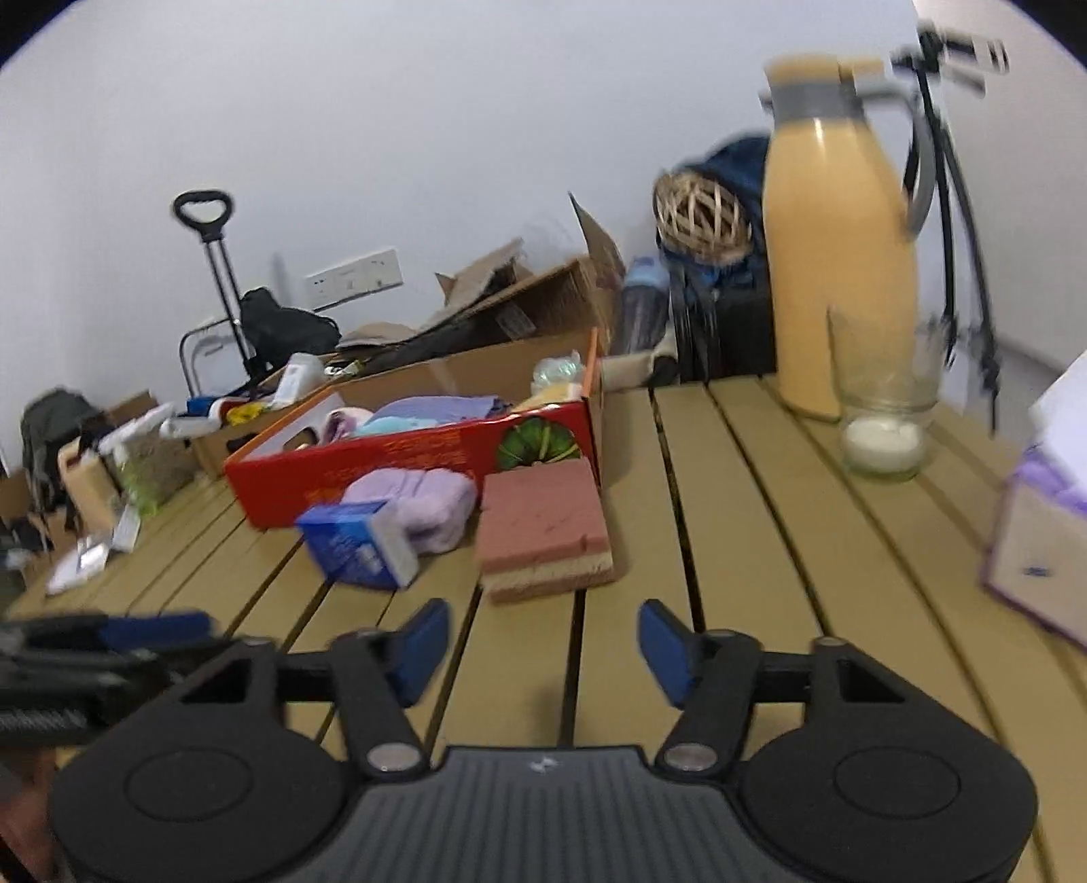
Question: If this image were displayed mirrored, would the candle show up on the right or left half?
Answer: left

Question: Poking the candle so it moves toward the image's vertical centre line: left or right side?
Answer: right

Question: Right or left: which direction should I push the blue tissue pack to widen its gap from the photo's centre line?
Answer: left

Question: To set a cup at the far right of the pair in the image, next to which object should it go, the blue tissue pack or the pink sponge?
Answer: the pink sponge

